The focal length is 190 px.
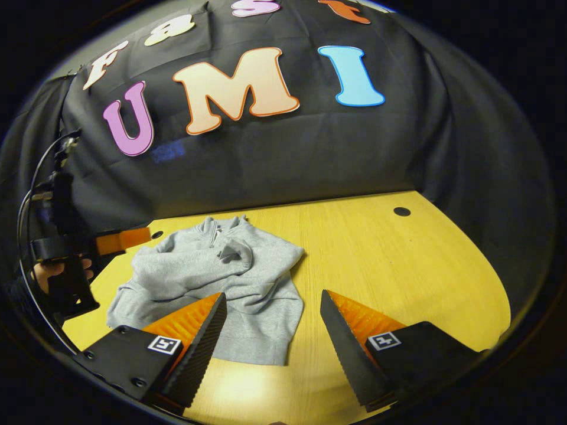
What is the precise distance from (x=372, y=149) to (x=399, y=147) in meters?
0.128

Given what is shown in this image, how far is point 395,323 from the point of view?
0.082 meters

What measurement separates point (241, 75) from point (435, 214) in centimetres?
82.0

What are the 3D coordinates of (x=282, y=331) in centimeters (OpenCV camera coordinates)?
(0.2, 21.2, 24.5)

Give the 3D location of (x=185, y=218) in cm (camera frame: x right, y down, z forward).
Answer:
(-39.4, 2.4, 69.3)

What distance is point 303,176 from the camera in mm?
655

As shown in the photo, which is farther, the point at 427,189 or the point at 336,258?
the point at 427,189

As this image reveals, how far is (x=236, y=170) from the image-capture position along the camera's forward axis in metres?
0.637

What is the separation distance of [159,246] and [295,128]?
59.7cm

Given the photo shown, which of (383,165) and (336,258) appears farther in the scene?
(383,165)

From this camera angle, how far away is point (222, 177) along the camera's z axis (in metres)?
0.645

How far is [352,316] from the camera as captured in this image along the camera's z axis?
101 millimetres

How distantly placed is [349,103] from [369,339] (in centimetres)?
73.6

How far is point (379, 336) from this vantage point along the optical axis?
6.8cm

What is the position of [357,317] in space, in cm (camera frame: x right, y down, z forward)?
(4.9, 7.6, 9.8)

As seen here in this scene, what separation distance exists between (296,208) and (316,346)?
50.6 centimetres

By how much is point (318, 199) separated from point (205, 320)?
636 mm

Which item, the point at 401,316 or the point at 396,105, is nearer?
the point at 401,316

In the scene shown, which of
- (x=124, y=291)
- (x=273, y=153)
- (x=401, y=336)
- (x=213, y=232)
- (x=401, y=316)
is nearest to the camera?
(x=401, y=336)

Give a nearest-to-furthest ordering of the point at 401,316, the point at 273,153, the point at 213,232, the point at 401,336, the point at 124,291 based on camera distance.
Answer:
the point at 401,336 < the point at 401,316 < the point at 124,291 < the point at 213,232 < the point at 273,153

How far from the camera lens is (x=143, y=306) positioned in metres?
0.273

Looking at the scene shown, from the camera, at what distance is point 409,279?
294 mm

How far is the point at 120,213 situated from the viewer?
25.84 inches
